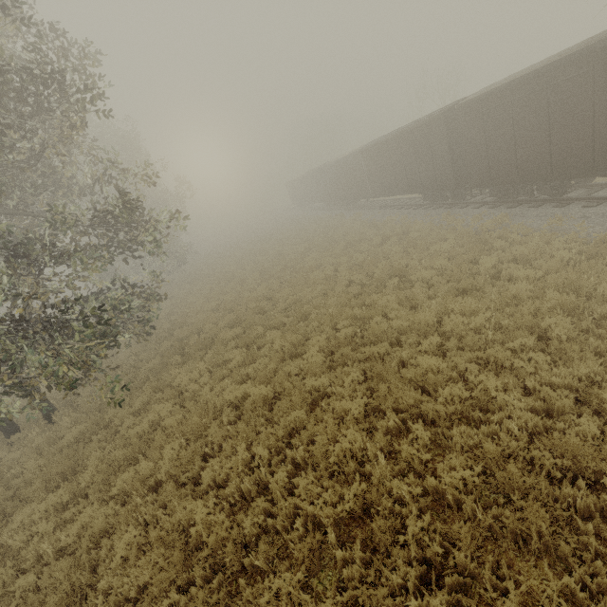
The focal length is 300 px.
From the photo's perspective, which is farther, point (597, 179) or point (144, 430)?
point (597, 179)

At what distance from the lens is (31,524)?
679cm

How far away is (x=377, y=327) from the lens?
8.45m

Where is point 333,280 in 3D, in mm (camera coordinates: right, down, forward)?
(1432, -1114, 14547)

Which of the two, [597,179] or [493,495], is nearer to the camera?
[493,495]

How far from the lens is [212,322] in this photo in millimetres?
14680

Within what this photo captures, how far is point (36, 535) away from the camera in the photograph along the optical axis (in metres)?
6.21

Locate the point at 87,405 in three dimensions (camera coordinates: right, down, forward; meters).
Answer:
(-7.74, 3.66, 10.88)

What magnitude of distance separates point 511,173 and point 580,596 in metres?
13.6

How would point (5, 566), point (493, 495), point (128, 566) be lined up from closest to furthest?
point (493, 495), point (128, 566), point (5, 566)

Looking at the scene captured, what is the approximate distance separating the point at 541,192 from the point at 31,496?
62.3ft

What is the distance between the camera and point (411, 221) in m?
18.6

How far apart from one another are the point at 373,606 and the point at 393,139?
20.7 m

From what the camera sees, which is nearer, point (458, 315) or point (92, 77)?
point (458, 315)

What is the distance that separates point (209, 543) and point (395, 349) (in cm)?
569

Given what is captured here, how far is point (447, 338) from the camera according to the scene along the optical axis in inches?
310

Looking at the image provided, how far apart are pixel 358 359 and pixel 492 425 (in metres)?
3.71

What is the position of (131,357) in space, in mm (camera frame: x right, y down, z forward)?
(-8495, 2644, 14977)

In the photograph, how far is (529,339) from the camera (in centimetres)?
646

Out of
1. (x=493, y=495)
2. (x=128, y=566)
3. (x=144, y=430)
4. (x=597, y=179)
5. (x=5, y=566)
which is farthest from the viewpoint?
(x=597, y=179)

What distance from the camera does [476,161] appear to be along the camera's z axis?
1366 centimetres

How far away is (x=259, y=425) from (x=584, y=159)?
507 inches
